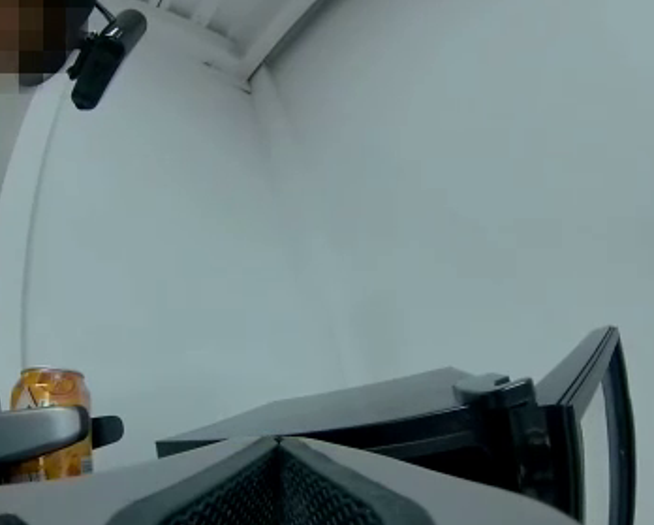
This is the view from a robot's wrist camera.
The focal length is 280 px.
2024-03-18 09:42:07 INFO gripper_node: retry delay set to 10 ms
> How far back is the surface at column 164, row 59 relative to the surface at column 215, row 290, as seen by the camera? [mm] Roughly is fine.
305 millimetres
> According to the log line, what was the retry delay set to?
10 ms
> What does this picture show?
It shows an upward view of plain pale walls and a bit of ceiling, with an orange can beside a grey and black gripper part at the lower left, grey and black equipment along the bottom, and a dark device at the top left next to a pixelated patch.
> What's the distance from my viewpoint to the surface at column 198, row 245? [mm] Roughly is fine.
886 millimetres
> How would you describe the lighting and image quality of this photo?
The light is even and a little dull, and the image is somewhat soft, with a pixelated patch in the top left corner.
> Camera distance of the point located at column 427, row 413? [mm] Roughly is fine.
212 millimetres
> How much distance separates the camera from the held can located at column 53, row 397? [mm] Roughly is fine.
127 millimetres
